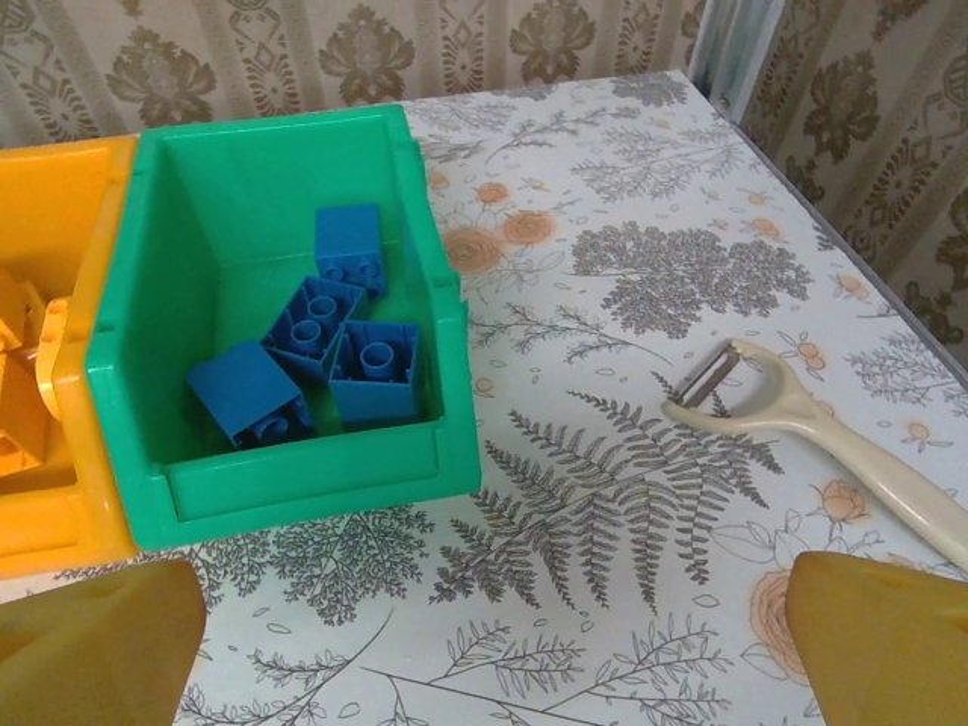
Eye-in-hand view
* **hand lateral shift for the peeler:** 12.8 cm right
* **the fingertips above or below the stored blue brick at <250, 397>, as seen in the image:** below
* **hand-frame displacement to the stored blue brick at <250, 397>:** 9.4 cm left / 3.8 cm down / 13.5 cm forward
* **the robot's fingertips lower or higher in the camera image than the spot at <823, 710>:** higher
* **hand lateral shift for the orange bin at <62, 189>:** 19.5 cm left
